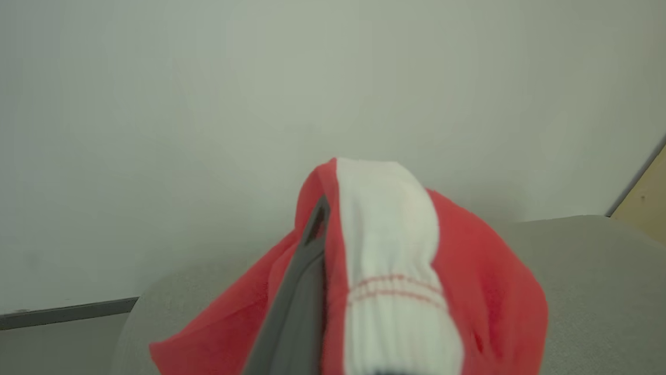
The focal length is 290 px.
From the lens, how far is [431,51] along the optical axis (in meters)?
0.45

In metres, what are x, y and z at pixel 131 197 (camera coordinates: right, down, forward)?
(-0.367, 0.018, 0.505)

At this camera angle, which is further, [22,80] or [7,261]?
[7,261]

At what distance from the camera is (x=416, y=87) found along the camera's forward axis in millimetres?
480

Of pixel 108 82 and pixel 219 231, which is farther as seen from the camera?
pixel 219 231

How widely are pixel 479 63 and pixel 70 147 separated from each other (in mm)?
660

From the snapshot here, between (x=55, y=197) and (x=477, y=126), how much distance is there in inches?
30.33

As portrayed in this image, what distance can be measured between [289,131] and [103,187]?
342 mm

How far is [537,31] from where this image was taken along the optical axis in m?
0.46

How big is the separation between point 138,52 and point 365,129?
0.35m

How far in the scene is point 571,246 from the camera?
0.51 m

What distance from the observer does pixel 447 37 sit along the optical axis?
43.7 centimetres

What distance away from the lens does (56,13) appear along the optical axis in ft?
1.04

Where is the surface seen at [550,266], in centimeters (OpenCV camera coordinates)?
(33.8, 12.3, 45.4)

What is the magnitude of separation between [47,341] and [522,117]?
3.205ft

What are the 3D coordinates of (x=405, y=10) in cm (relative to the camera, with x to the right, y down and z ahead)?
(9.8, -24.1, 40.0)

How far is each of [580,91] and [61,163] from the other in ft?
3.02

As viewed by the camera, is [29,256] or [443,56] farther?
[29,256]

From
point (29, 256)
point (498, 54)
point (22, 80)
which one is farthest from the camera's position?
point (29, 256)

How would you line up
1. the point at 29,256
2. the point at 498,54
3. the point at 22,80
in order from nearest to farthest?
1. the point at 22,80
2. the point at 498,54
3. the point at 29,256

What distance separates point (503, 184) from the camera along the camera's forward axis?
2.262 ft

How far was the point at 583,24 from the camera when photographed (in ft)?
1.51

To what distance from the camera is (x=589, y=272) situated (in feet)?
1.49
